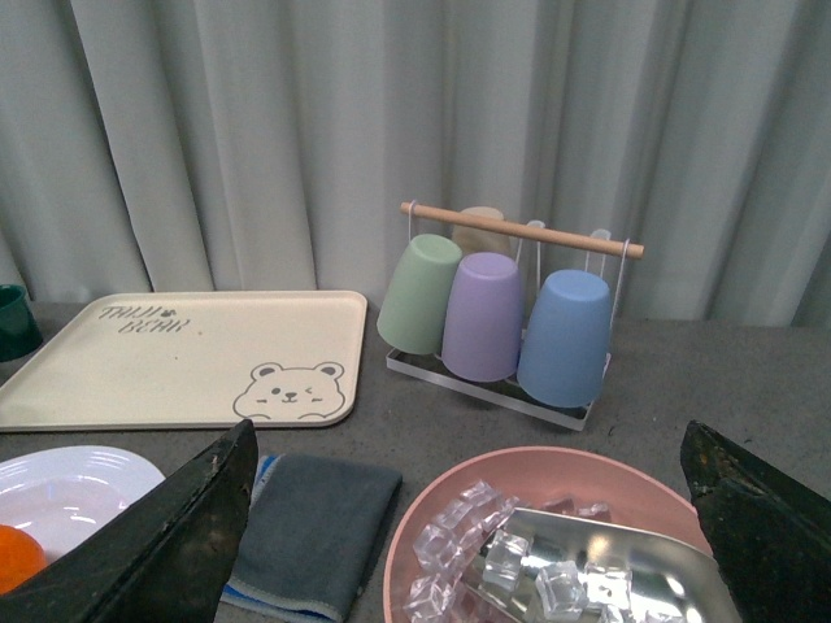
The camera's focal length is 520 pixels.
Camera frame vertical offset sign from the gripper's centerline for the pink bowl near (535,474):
Down.
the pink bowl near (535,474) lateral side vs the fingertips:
Right.
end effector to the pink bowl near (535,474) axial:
18 cm.
